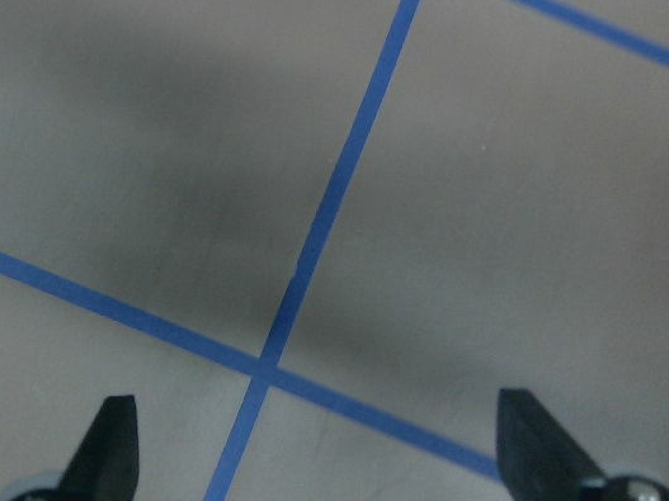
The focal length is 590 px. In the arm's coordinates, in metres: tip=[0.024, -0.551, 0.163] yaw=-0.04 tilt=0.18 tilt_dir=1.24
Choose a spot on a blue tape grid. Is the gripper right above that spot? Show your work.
Blue tape grid: at (267, 374)
Spot straight below the gripper: (275, 320)
Error right in the image ≈ -0.005 m
Error up in the image ≈ -0.029 m
Image right, in the arm's axes = (cos(yaw), sin(yaw)) = (cos(-0.04), sin(-0.04)) = (0.999, -0.040)
Image up, in the arm's axes = (-sin(yaw), cos(yaw)) = (0.040, 0.999)
Move = error right × image right + error up × image up = -0.005 × (0.999, -0.040) + (-0.029) × (0.040, 0.999) = (-0.006, -0.029) m
Target = tip + move = (0.024, -0.551) + (-0.006, -0.029) = (0.018, -0.580) m
Length of the move = √((-0.006)² + (-0.029)²) = 0.030 m
Lined up (within 0.02 m)? 0.030 ≥ 0.02, so no
